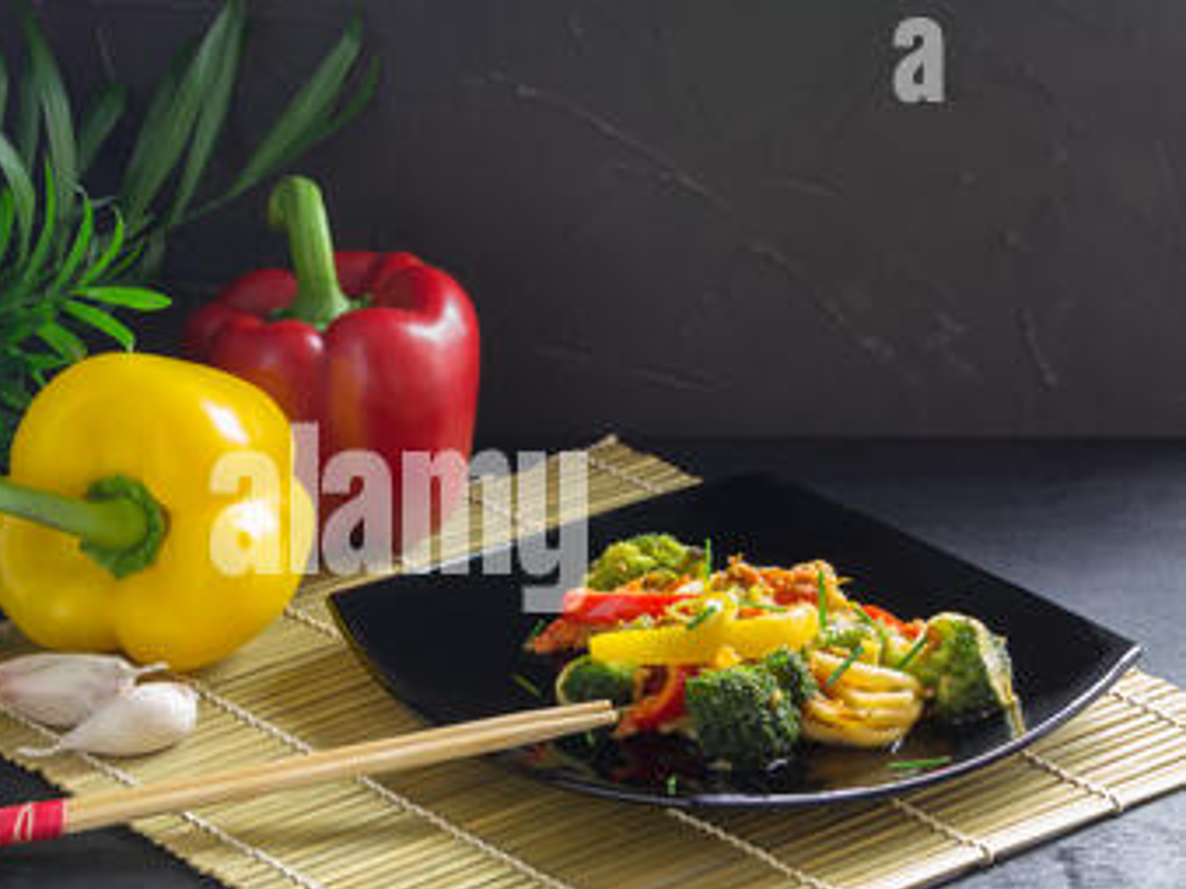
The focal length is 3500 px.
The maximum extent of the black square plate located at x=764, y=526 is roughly 8.6 in.
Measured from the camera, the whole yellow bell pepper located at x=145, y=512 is 38.2 in away.
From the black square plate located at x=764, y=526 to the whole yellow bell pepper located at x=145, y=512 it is 7.2 in.
